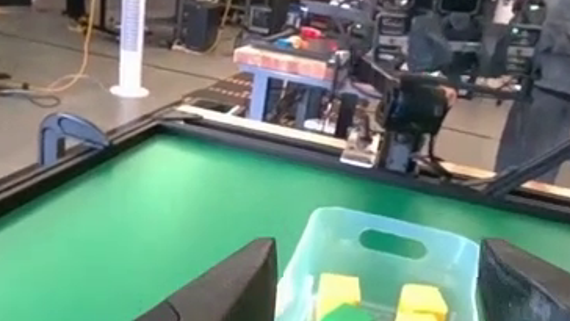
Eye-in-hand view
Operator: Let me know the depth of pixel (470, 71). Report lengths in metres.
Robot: 0.533 metres
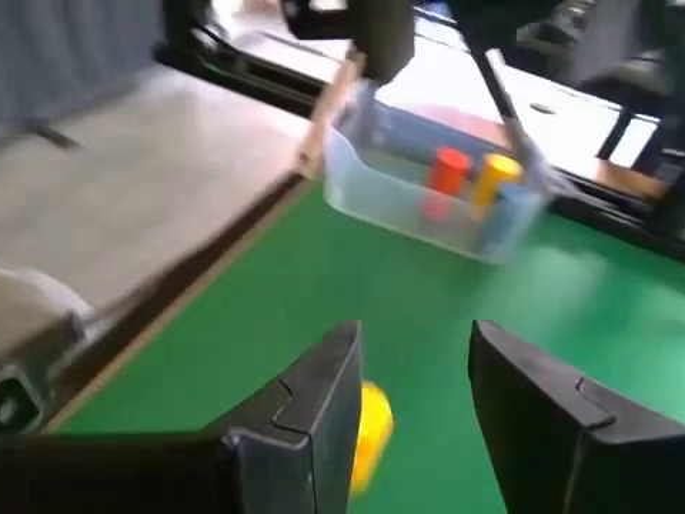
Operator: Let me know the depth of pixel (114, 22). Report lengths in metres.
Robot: 2.045 metres
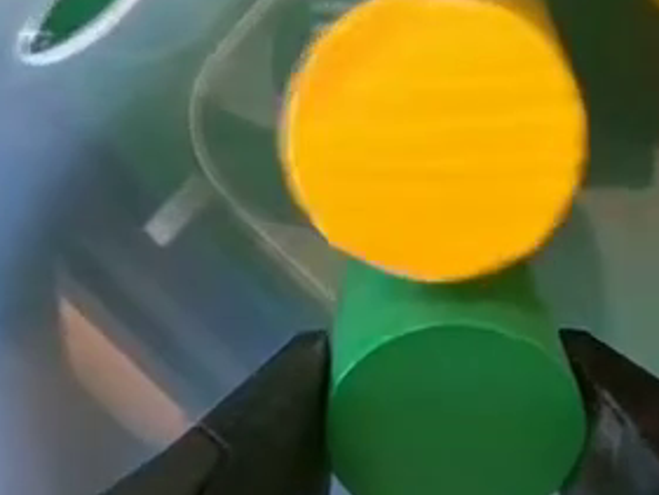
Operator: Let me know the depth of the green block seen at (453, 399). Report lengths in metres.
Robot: 0.085 metres
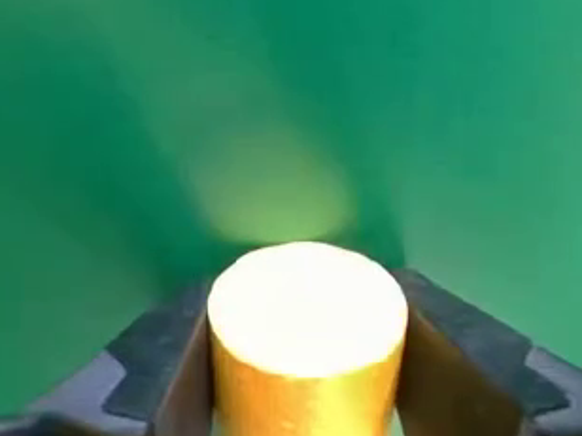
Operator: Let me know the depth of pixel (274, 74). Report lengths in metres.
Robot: 0.092 metres
